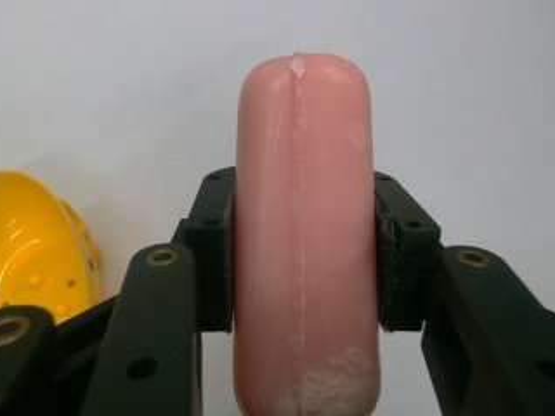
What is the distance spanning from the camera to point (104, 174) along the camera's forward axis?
232 mm

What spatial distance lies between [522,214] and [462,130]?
6.8 cm

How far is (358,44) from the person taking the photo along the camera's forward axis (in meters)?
0.28

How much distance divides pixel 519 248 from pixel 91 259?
24.6cm

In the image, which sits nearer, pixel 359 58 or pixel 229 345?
pixel 229 345

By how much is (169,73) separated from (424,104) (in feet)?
0.59

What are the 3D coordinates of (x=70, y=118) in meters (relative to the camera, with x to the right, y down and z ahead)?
(-0.135, -0.058, 0.243)

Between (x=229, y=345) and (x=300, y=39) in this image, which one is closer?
(x=229, y=345)

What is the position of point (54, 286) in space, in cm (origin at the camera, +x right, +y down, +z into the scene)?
(-11.1, 3.9, 18.6)

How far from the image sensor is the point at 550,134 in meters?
0.27

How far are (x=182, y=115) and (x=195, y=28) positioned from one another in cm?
7.3

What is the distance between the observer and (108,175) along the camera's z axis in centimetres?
23.2

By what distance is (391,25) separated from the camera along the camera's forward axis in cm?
28.7

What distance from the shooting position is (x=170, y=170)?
236 mm

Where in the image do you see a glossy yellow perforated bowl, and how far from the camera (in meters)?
(0,252), 0.181 meters

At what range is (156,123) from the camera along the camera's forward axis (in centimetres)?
24.7

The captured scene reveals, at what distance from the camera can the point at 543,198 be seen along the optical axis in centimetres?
24.9
